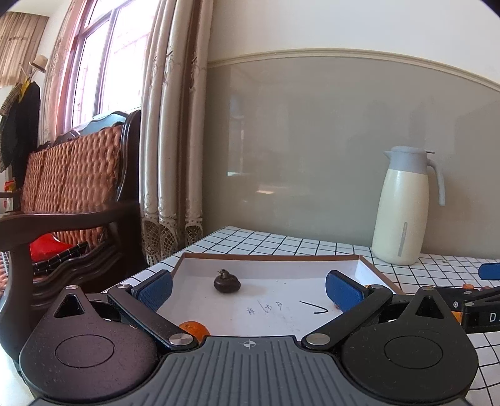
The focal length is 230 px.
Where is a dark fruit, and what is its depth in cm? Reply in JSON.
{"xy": [226, 282], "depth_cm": 35.4}
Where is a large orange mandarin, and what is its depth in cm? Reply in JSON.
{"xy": [195, 329], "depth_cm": 22.6}
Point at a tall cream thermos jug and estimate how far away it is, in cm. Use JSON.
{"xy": [403, 205], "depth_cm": 43.9}
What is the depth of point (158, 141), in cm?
63.3
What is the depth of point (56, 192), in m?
0.908
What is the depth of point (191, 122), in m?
0.649
